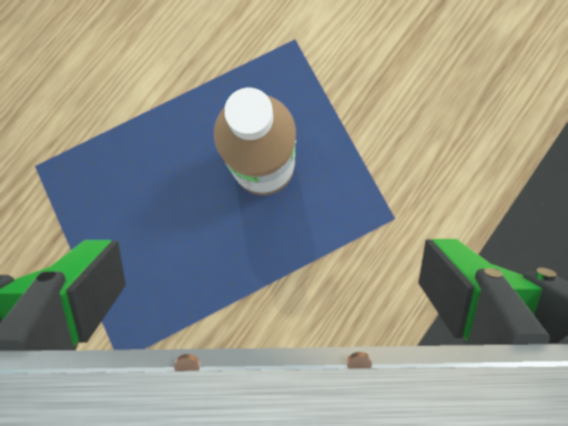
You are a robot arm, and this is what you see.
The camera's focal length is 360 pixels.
How far does the spot at pixel 352,26 lie from the point of view of this shot? No need to be exact. About 38 cm
Of the bottle seen at 256,141 and the spot at pixel 135,104, is the latter farther from the camera? Yes
Can you tell me whether the spot at pixel 521,195 or the spot at pixel 47,11 is closer to the camera? The spot at pixel 47,11
Find the distance between the spot at pixel 355,337 and the camera. No need to be exact. About 34 cm
does the spot at pixel 219,195 sit further than 71 cm away from the lens No
Estimate the camera's range to the spot at pixel 555,30. No need to be exact. About 38 cm
Calculate the distance from the spot at pixel 219,195 to the bottle seen at 256,141. No need to be exact. About 13 cm
